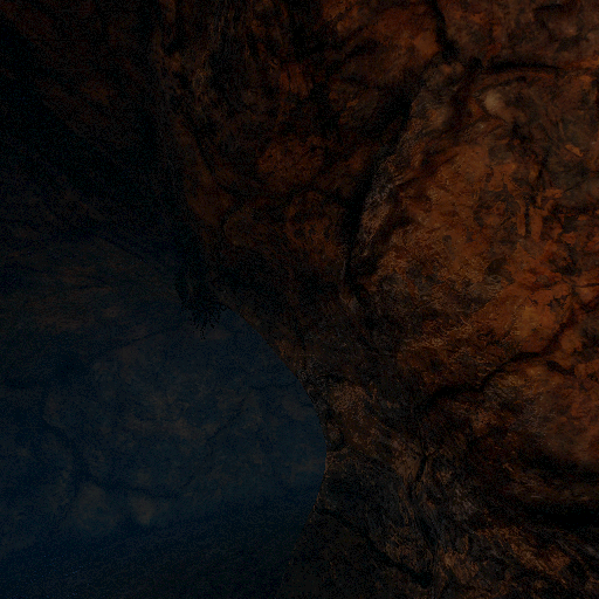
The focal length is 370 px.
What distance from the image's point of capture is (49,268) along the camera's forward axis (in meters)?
5.60

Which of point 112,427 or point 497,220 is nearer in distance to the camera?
point 497,220

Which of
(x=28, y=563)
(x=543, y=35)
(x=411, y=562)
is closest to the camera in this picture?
(x=543, y=35)

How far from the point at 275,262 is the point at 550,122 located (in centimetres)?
193

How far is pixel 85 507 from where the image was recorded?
7595mm

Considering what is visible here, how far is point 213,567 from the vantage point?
497cm

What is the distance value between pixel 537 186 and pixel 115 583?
259 inches

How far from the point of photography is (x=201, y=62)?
221 centimetres

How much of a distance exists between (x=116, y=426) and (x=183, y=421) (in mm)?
1446

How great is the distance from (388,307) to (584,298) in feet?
2.52

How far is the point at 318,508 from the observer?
145 inches

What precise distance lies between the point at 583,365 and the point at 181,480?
28.2ft

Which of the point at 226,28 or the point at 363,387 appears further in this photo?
the point at 363,387

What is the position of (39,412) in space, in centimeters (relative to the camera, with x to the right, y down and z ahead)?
(-547, 238, 764)

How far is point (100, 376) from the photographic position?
7.85 metres

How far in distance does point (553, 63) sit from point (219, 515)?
8.39 m

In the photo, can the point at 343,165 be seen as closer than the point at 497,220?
No

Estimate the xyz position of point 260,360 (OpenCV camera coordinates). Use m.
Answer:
(-1.03, 1.61, 9.64)

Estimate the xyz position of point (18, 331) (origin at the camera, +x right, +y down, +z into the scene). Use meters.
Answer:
(-4.75, 0.55, 6.18)

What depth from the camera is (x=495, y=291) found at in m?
1.50

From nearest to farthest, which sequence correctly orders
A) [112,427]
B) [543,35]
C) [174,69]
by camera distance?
[543,35]
[174,69]
[112,427]

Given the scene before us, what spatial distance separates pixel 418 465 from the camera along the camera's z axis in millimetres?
2672

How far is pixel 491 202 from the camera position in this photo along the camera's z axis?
1.52 meters
